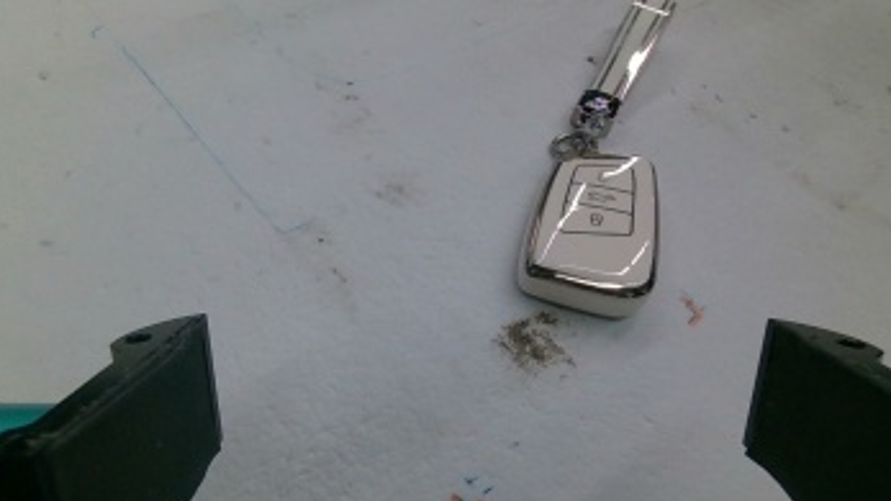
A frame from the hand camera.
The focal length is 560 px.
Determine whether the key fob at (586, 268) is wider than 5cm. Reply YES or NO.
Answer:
NO
